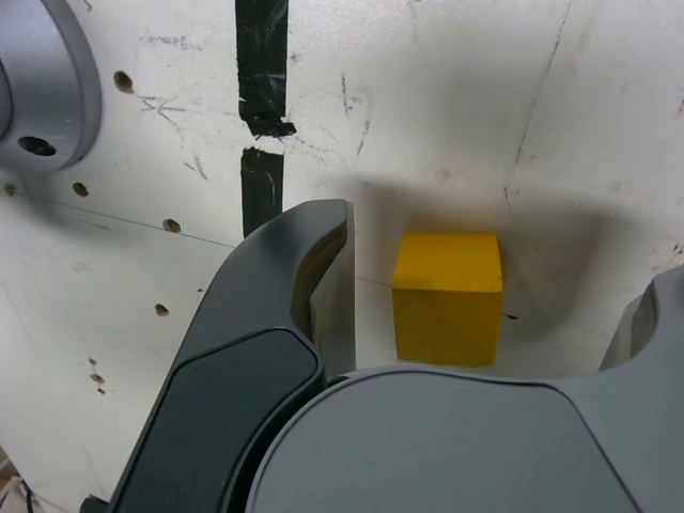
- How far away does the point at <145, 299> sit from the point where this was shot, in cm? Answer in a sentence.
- Looking through the camera, the point at <145, 299> is about 25.8 cm away.
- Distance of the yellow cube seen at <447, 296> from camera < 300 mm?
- Yes.
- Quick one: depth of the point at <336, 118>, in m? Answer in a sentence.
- Measured from the camera, the point at <336, 118> is 0.165 m away.
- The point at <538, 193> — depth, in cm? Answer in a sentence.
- The point at <538, 193> has a depth from the camera of 16.3 cm.
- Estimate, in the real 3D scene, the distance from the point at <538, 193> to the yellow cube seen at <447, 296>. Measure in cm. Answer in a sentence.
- The vector from the point at <538, 193> to the yellow cube seen at <447, 296> has a length of 5.7 cm.
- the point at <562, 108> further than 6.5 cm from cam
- Yes.
